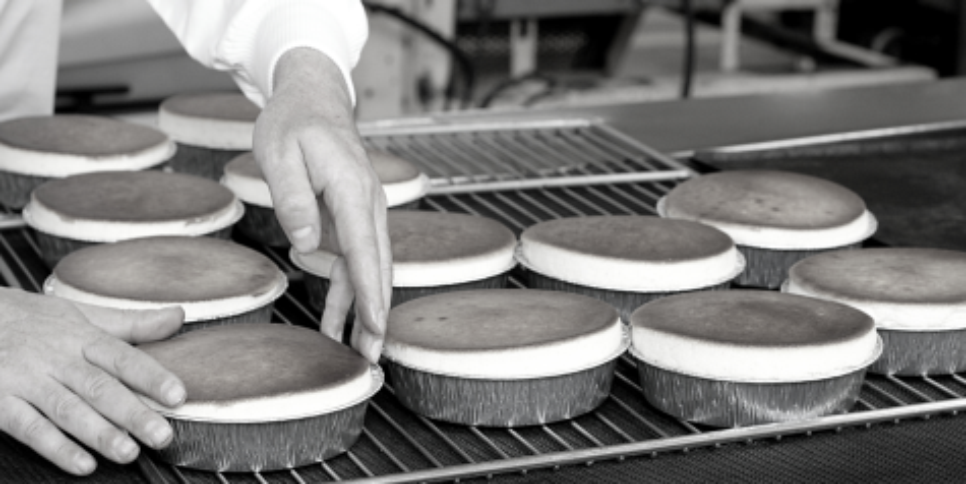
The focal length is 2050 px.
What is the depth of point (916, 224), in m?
1.612
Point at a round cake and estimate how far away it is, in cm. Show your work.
Pixel: (751, 356)
Opposite edges: (631, 352), (877, 356)
Apparent size = √((877 - 631)² + (356 - 352)²) = 246 px
True size ≈ 15.5 cm
Distance from the camera = focal length × true size / apparent size = 2050 × 15.5 / 246 = 129.2 cm
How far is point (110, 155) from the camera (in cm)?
166.1
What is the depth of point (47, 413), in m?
1.217
